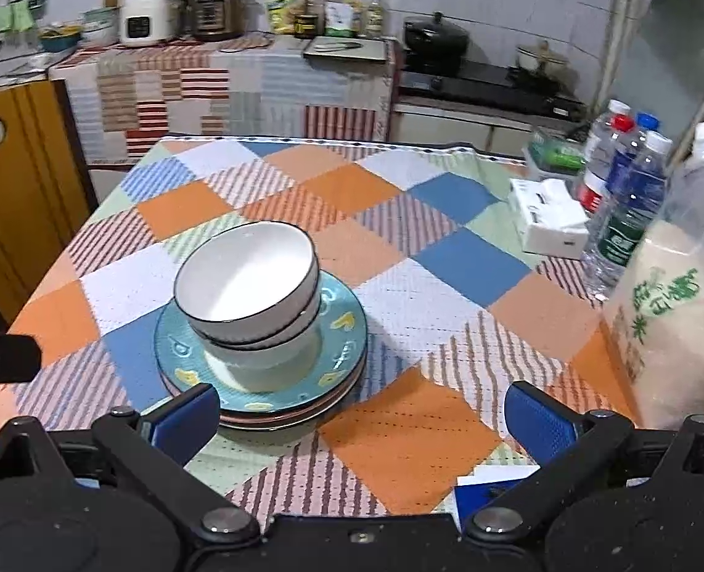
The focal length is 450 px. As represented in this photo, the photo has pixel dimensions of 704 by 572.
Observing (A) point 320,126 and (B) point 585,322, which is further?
(A) point 320,126

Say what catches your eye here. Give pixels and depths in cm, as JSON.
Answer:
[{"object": "white box", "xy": [549, 222], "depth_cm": 58.6}]

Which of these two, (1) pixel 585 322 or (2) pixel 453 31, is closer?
(1) pixel 585 322

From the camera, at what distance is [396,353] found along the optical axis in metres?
0.47

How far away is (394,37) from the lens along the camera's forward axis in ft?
5.54

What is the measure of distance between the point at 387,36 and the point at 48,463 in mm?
1940

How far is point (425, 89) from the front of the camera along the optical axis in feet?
4.87

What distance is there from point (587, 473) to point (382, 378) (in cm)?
37.9

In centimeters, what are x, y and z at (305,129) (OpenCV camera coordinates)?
(-16.4, -55.0, 155.1)

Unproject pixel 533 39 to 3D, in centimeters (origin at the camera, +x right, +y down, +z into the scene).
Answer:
(76.1, -104.0, 163.5)

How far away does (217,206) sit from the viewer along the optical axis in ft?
2.17

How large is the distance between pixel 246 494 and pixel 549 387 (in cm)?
30.7

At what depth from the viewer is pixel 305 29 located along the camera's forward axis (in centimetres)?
158.4

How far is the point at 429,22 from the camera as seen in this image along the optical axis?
1.54 m

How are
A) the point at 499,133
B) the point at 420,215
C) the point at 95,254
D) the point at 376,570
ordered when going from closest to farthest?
the point at 376,570 < the point at 95,254 < the point at 420,215 < the point at 499,133

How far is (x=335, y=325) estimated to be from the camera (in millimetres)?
452

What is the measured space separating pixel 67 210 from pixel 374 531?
93.0cm

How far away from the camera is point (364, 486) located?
35.1 centimetres
